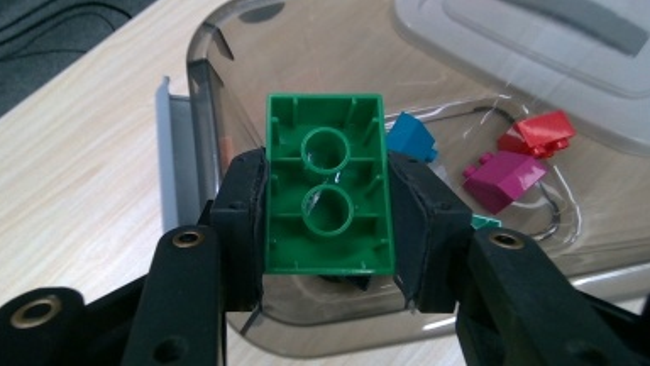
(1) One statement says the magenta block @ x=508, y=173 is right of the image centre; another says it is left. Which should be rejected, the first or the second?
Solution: the second
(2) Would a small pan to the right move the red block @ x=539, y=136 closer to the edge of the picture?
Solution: no
